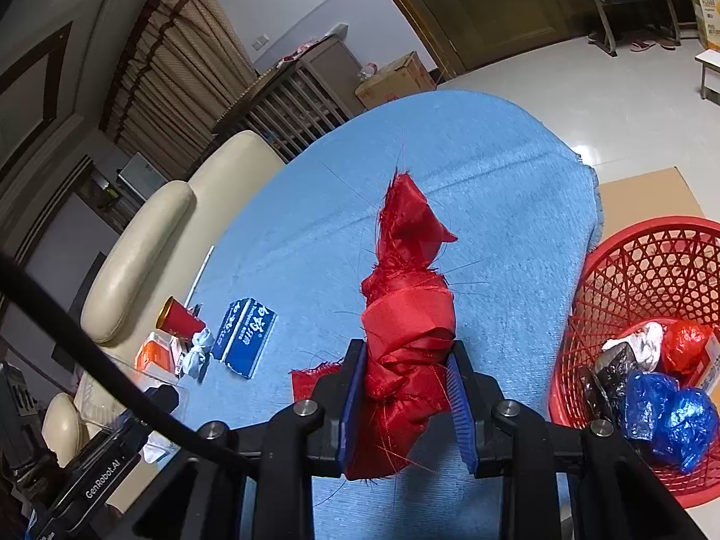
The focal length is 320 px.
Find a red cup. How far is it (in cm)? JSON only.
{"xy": [176, 320], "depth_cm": 44.3}
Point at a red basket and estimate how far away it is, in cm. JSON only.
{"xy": [643, 281], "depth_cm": 25.3}
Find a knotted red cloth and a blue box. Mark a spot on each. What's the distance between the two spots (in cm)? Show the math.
Knotted red cloth: at (407, 318), depth ≈ 10.8 cm
Blue box: at (247, 323), depth ≈ 34.4 cm
Difference across the image ≈ 19.5 cm
Depth difference = 34.4 - 10.8 = 23.6 cm
Total distance = √(difference across the image² + depth difference²) = √(19.5² + 23.6²) = 30.6 cm
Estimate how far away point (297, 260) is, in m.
0.422
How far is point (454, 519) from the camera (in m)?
0.139
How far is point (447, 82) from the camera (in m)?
2.281
